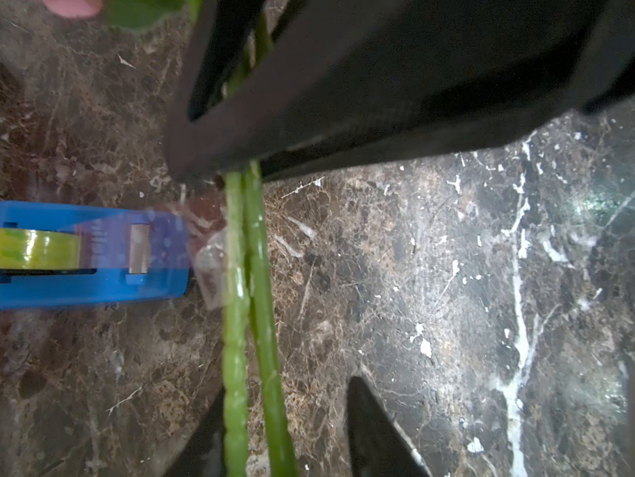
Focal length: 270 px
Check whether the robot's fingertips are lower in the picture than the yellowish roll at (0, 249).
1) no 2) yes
2
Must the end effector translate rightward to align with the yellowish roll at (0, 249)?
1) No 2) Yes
1
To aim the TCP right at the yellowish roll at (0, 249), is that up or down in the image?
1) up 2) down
1
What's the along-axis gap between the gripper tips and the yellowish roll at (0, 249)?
5cm.
